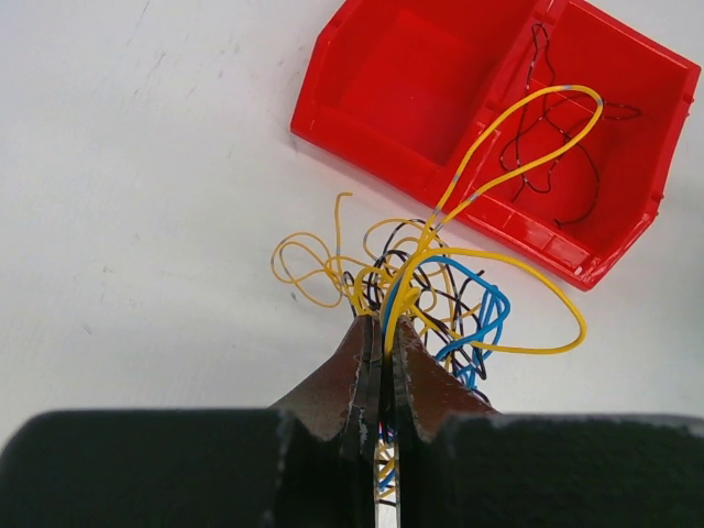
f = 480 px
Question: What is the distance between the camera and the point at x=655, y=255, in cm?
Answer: 36.6 cm, roughly.

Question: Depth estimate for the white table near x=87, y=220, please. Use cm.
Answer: It's about 33.7 cm away.

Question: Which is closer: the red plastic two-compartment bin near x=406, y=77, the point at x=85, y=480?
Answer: The point at x=85, y=480.

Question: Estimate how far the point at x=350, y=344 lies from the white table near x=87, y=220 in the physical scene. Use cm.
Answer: They're about 28.9 cm apart.

